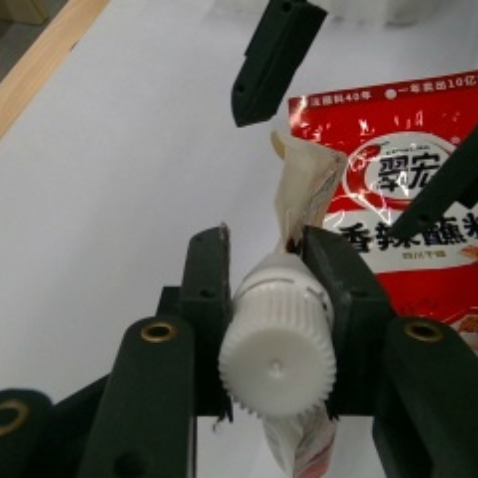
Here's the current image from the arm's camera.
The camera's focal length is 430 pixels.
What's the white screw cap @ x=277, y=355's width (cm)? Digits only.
1.8

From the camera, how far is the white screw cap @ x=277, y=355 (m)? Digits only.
0.075

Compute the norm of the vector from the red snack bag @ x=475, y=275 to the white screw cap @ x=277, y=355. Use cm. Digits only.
22.8

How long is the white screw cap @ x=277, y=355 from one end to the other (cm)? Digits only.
3.4

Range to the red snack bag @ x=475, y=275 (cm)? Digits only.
25.5

